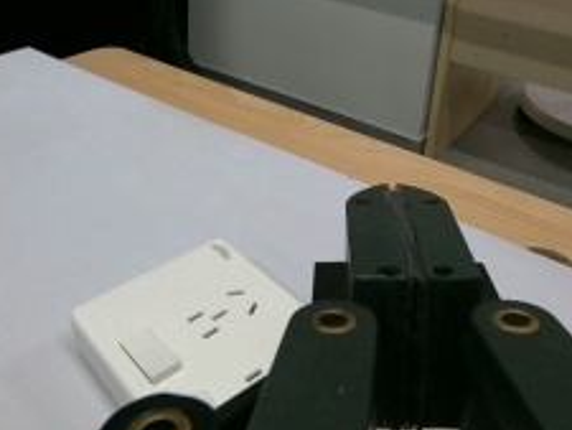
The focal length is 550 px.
Q: Which is at less depth: the point at (97,222) or the point at (484,166)?
A: the point at (97,222)
Q: Which one's further back, the point at (301,146) or the point at (441,148)?
A: the point at (441,148)
Q: Measure the straight-line distance from the point at (97,222) to the point at (270,146).
A: approx. 0.145 m
Q: Between the point at (441,148) and the point at (484,166), how far is it?
A: approx. 0.136 m
Q: Guess how far the point at (270,146) is from the lens.
A: approx. 0.441 m
Q: What's the distance from my viewpoint to the point at (413,52)?
A: approx. 1.416 m
Q: depth from camera for the point at (95,85)
A: approx. 0.529 m
Q: Can you measure the point at (413,52) to the point at (95,85)?
A: approx. 1.069 m
